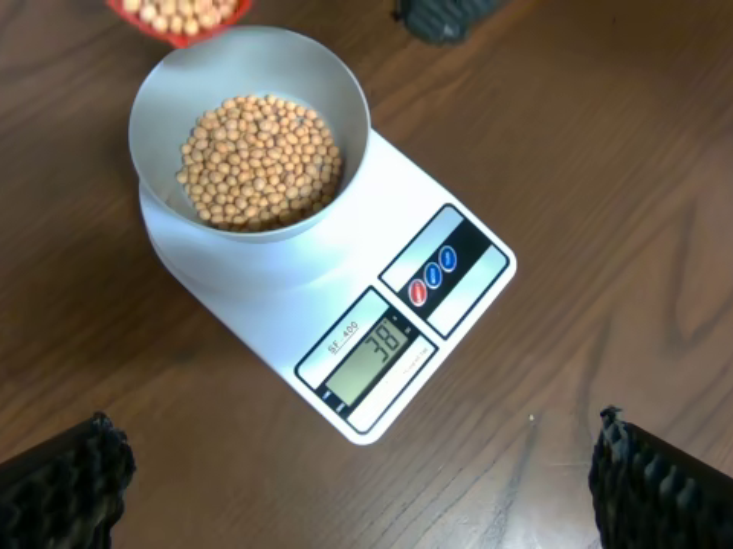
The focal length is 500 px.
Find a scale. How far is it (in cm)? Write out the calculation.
Location: (374, 261)
Edge pixels: (156, 66), (446, 356)
Size in the image = √((446 - 156)² + (356 - 66)²) = 410 px
Actual size ≈ 22.4 cm
Distance from the camera = focal length · actual size / size in the image = 500 · 22.4 / 410 = 27.3 cm
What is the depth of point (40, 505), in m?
0.074
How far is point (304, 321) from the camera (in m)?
0.285
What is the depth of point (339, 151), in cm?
29.2
